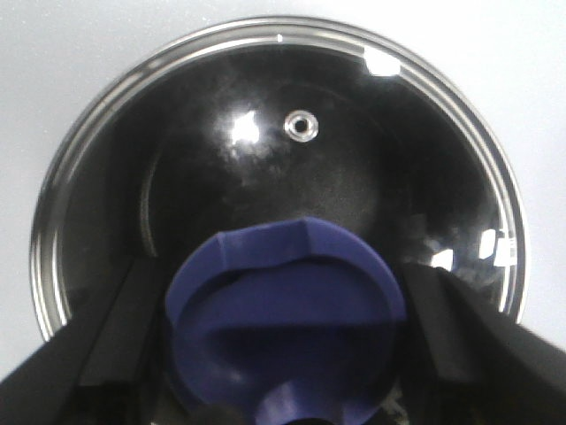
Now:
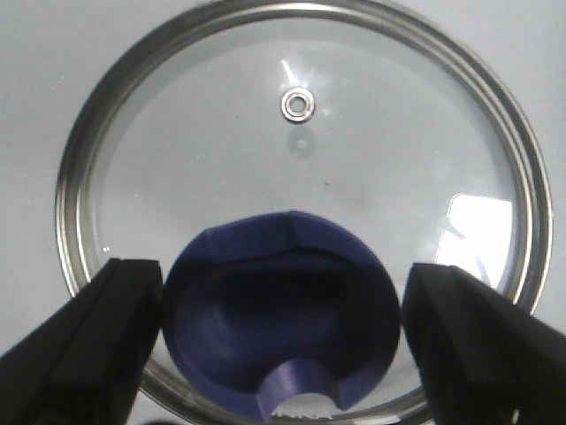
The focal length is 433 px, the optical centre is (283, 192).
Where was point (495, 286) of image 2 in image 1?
hidden
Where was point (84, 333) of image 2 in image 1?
on the gripper
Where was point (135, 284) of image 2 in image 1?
on the gripper
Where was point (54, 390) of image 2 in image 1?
on the gripper
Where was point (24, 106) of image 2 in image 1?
out of view
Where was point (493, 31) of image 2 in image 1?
[0, 187]
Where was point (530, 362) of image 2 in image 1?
on the gripper
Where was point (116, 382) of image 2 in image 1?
on the gripper
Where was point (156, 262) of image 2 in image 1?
on the gripper
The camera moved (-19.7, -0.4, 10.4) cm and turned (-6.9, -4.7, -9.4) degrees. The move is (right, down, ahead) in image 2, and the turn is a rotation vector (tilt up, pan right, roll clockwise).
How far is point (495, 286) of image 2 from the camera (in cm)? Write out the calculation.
Same point in image 1: hidden, so can't triangulate
Estimated depth ≈ 16.4 cm
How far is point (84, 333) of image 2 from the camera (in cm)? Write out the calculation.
Same point in image 1: it moves with the camera, so can't triangulate
Estimated depth ≈ 8.0 cm
